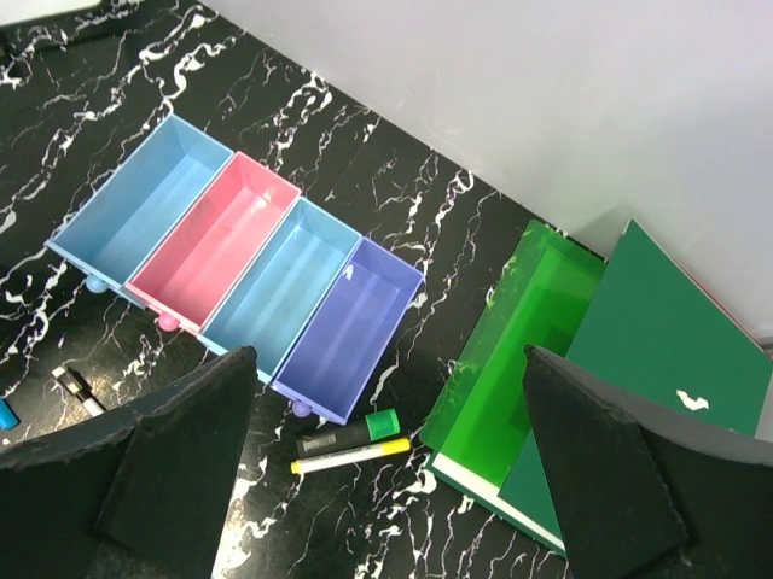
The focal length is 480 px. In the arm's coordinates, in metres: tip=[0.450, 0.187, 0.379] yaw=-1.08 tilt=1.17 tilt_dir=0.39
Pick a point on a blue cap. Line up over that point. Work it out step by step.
Blue cap: at (9, 421)
Where the gripper would land: (309, 406)
Error right in the picture ≈ -0.262 m
Error up in the picture ≈ -0.013 m
Picture right, in the arm's axes = (cos(yaw), sin(yaw)) = (cos(-1.08), sin(-1.08)) = (0.471, -0.882)
Picture up, in the arm's axes = (-sin(yaw), cos(yaw)) = (0.882, 0.471)
Move = error right · picture right + error up · picture up = -0.262 · (0.471, -0.882) + (-0.013) · (0.882, 0.471) = (-0.135, 0.225) m
New position = tip + move = (0.450, 0.187) + (-0.135, 0.225) = (0.315, 0.412) m
Length of the move = √((-0.135)² + 0.225²) = 0.262 m
Lined up before the move (within 0.02 m)? 0.262 ≥ 0.02, so no
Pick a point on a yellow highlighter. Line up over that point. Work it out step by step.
Yellow highlighter: at (318, 463)
Where the gripper would land: (309, 406)
Error right in the picture ≈ 0.016 m
Error up in the picture ≈ -0.053 m
Picture right, in the arm's axes = (cos(yaw), sin(yaw)) = (cos(-1.08), sin(-1.08)) = (0.471, -0.882)
Picture up, in the arm's axes = (-sin(yaw), cos(yaw)) = (0.882, 0.471)
Move = error right · picture right + error up · picture up = 0.016 · (0.471, -0.882) + (-0.053) · (0.882, 0.471) = (-0.039, -0.039) m
New position = tip + move = (0.450, 0.187) + (-0.039, -0.039) = (0.411, 0.148) m
Length of the move = √((-0.039)² + (-0.039)²) = 0.055 m
Lined up before the move (within 0.02 m)? 0.055 ≥ 0.02, so no
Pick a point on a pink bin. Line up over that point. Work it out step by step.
Pink bin: at (186, 278)
Where the gripper would land: (309, 406)
Error right in the picture ≈ -0.127 m
Error up in the picture ≈ 0.130 m
Picture right, in the arm's axes = (cos(yaw), sin(yaw)) = (cos(-1.08), sin(-1.08)) = (0.471, -0.882)
Picture up, in the arm's axes = (-sin(yaw), cos(yaw)) = (0.882, 0.471)
Move = error right · picture right + error up · picture up = -0.127 · (0.471, -0.882) + 0.130 · (0.882, 0.471) = (0.055, 0.173) m
New position = tip + move = (0.450, 0.187) + (0.055, 0.173) = (0.505, 0.360) m
Length of the move = √(0.055² + 0.173²) = 0.182 m
Lined up before the move (within 0.02 m)? 0.182 ≥ 0.02, so no
